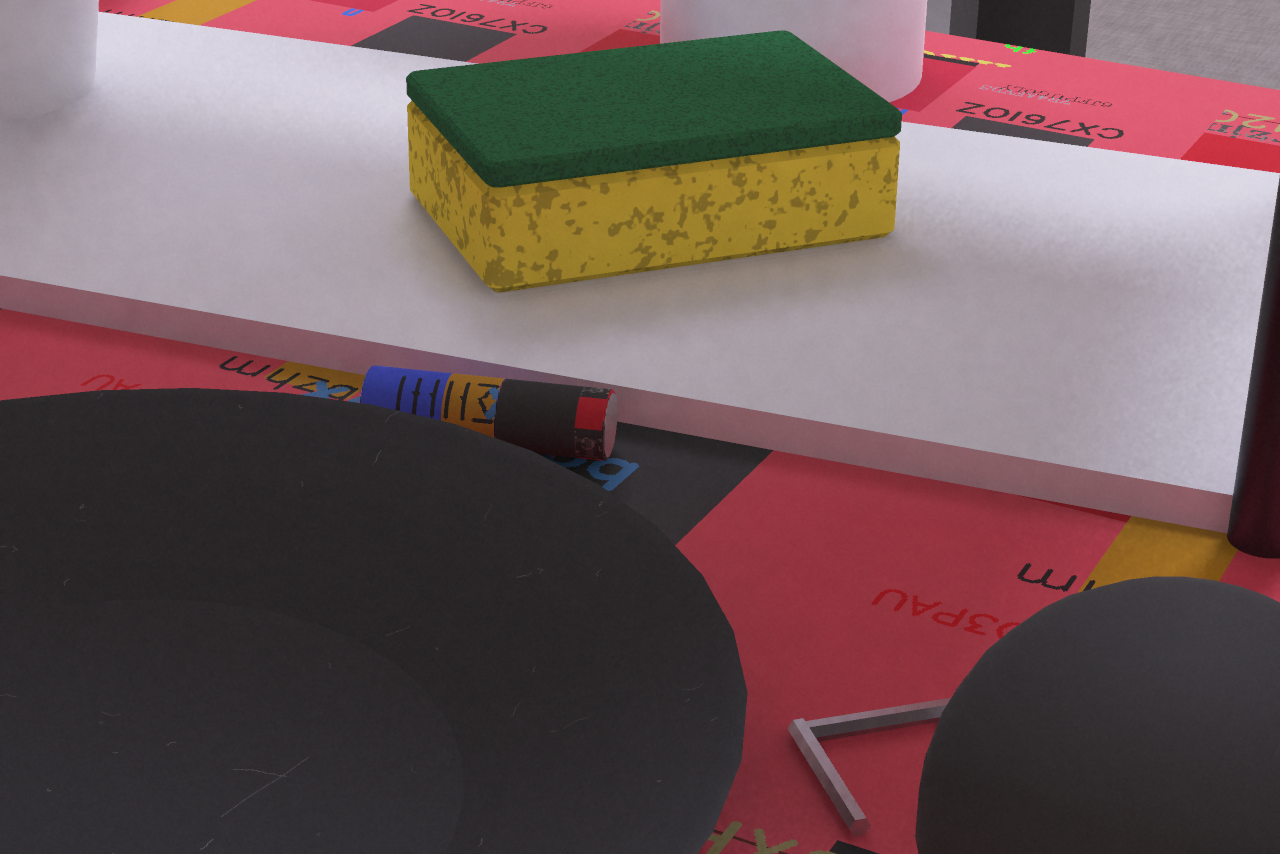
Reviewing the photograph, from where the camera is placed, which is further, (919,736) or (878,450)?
(878,450)

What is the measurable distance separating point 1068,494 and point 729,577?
0.073 m

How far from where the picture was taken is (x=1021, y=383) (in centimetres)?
48.9

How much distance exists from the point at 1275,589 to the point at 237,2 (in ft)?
1.383

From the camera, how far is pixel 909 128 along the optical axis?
622 mm

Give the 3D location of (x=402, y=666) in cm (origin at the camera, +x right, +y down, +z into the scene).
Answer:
(-4.0, 4.0, 39.9)

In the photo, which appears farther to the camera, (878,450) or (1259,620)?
(878,450)

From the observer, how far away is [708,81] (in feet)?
1.832

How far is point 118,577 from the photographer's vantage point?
0.420 metres

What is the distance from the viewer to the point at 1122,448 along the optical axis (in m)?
0.464

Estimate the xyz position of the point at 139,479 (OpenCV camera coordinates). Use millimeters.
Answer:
(-91, 10, 433)

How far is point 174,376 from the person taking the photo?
505mm

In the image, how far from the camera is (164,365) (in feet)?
1.672

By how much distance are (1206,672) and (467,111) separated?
0.949 ft

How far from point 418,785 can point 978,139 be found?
304 mm

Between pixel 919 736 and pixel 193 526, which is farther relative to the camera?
pixel 193 526

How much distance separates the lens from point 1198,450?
463 mm

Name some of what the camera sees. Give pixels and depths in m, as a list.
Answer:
- battery (504, 408): 0.468 m
